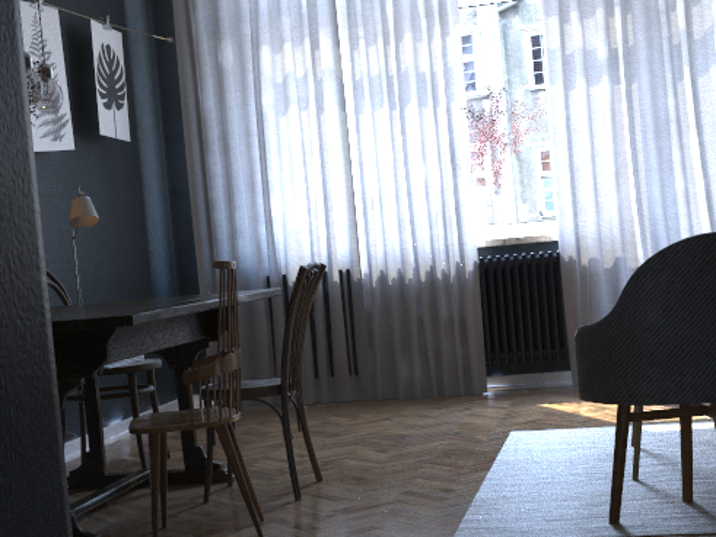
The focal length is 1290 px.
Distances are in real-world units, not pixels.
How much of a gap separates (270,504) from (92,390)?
1.03m

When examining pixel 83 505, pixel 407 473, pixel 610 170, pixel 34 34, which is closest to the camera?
pixel 83 505

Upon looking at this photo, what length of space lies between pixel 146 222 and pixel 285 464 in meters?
2.40

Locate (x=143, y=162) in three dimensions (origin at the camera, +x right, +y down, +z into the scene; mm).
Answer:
(-1203, -591, 7236)

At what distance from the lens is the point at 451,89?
7.02m

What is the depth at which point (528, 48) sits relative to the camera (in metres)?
7.35

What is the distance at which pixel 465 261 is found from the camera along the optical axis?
7.03 meters

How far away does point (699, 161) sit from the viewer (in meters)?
6.80

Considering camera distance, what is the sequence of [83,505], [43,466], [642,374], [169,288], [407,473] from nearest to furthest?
[43,466] < [642,374] < [83,505] < [407,473] < [169,288]

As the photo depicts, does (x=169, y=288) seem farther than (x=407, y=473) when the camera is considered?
Yes

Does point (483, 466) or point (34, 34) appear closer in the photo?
point (483, 466)

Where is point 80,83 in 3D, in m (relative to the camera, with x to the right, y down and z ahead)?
(-1.39, -0.92, 6.47)

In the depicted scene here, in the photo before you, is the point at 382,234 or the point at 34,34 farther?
the point at 382,234

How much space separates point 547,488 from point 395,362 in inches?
113

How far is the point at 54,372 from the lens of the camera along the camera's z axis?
5.81ft

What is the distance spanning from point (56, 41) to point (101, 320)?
2.81m

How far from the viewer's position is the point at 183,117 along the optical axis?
7333 mm

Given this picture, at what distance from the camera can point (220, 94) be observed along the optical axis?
7.31 metres

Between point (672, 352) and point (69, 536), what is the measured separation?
2139 mm

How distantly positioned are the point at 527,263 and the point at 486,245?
262mm

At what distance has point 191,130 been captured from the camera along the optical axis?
736 centimetres

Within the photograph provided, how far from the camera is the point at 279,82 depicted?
23.7ft

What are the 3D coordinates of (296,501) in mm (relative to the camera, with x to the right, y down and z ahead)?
(-212, 805, 4439)
